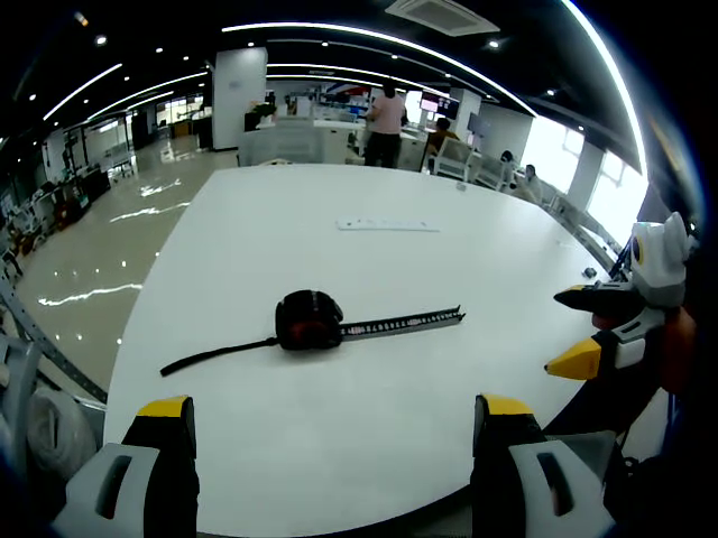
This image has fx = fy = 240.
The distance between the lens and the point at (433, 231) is 649 mm.
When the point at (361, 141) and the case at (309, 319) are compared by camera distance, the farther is the point at (361, 141).
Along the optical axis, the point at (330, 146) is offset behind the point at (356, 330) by 2415 mm.
